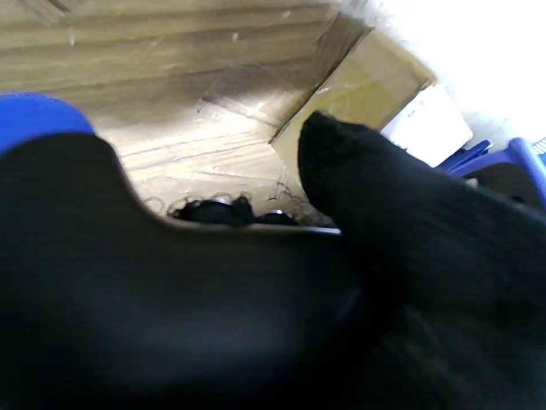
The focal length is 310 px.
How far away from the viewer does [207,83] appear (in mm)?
124

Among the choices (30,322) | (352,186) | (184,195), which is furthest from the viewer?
(184,195)

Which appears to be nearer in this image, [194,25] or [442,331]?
[442,331]

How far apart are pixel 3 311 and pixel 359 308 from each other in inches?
3.01

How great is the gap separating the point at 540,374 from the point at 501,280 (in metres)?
0.018

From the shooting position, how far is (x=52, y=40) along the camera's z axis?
81mm

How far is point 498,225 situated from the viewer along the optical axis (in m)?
0.071

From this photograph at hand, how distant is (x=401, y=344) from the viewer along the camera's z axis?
69mm

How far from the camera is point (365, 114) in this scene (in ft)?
0.502

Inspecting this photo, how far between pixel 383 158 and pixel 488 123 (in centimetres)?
43.5

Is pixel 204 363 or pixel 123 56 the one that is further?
pixel 123 56

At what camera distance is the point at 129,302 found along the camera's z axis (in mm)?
61

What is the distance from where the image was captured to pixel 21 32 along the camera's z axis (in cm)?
7.6

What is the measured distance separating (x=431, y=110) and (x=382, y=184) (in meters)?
0.098

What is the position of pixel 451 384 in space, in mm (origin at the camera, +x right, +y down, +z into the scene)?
(34, 34, 63)

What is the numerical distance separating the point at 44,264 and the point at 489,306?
91mm

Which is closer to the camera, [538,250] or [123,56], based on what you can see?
[538,250]

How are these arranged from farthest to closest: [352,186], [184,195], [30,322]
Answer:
[184,195]
[352,186]
[30,322]

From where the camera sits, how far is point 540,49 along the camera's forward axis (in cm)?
31.4

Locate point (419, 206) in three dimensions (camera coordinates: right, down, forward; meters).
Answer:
(0.033, 0.000, 0.075)

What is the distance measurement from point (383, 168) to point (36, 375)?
0.290 feet

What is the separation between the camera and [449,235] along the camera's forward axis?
0.071m

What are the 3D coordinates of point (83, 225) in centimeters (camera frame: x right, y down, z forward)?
(-4.2, 0.4, 6.5)
